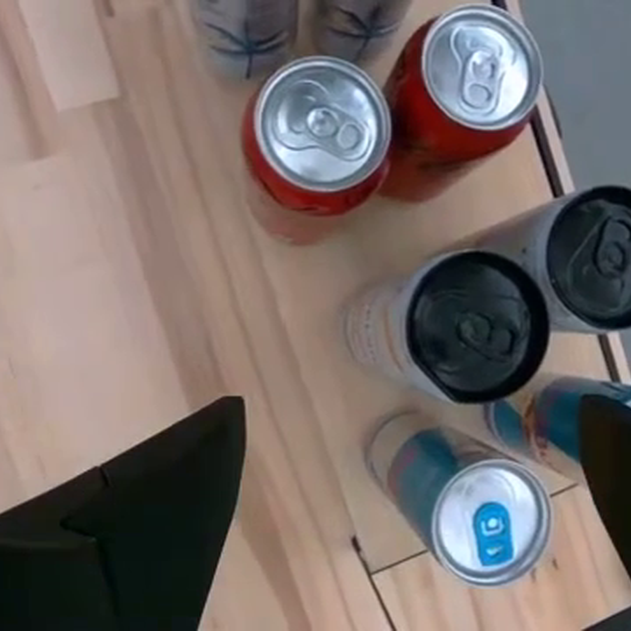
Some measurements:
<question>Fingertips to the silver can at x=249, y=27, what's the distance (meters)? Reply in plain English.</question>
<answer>From the end effector fingertips to the silver can at x=249, y=27 it is 0.249m.</answer>
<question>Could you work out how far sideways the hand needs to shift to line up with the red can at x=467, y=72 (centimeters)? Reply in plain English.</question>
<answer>Taken left-right from the claw, the red can at x=467, y=72 is located 3.3cm right.</answer>
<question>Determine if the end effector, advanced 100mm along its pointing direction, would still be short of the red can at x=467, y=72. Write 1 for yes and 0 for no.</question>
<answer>1</answer>
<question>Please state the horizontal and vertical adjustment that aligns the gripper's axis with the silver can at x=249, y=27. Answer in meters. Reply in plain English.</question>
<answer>The in-plane displacement from the gripper axis to the silver can at x=249, y=27 amounts to 0.068m left and 0.093m up.</answer>
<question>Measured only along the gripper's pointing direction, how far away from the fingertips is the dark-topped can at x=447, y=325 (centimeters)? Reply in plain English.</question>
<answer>The fingertips would draw even with the dark-topped can at x=447, y=325 after a forward move of 9.5cm.</answer>
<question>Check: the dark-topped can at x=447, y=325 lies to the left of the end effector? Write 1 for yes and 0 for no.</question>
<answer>0</answer>
